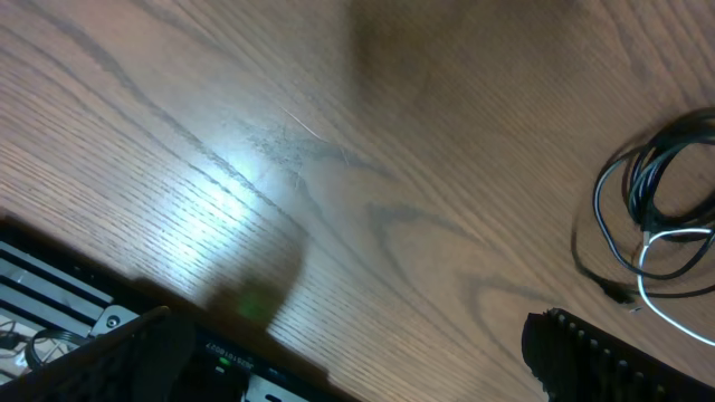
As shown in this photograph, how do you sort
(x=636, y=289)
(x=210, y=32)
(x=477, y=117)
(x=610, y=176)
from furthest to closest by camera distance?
(x=636, y=289), (x=610, y=176), (x=477, y=117), (x=210, y=32)

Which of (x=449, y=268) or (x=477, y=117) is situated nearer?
(x=477, y=117)

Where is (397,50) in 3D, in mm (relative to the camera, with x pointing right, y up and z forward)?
(27, 111, 266)

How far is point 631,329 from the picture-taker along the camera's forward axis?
1.196 feet

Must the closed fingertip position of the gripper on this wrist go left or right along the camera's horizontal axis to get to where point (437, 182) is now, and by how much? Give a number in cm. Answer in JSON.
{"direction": "right", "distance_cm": 6.4}

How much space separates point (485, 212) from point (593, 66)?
0.14 metres

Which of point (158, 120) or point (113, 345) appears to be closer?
point (113, 345)

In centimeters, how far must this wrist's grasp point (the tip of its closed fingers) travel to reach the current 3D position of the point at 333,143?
20.4

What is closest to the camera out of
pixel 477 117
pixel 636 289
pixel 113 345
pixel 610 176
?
pixel 113 345

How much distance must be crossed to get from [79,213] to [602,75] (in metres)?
0.43

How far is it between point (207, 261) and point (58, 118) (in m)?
0.15

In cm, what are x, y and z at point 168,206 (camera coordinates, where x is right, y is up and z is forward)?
(-15.2, -0.3, 28.5)

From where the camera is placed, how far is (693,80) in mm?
293

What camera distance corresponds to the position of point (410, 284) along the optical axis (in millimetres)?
325

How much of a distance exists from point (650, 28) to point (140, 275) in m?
0.45

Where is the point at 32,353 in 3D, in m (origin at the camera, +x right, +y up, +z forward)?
(-0.260, -0.121, 0.286)

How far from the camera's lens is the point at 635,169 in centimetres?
31.1

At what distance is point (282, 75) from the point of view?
264mm

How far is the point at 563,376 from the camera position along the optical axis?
83mm

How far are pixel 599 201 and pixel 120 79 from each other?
396mm

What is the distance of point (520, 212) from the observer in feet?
1.03

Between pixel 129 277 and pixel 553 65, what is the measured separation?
1.255ft

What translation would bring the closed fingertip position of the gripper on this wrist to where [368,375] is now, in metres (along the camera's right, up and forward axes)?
(0.008, -0.136, 0.257)

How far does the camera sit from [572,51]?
0.28 m

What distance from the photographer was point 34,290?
0.28 m

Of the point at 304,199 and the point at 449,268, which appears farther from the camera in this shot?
the point at 449,268

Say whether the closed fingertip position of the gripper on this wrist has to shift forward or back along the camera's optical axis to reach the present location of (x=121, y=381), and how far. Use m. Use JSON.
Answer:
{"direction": "back", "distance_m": 0.024}
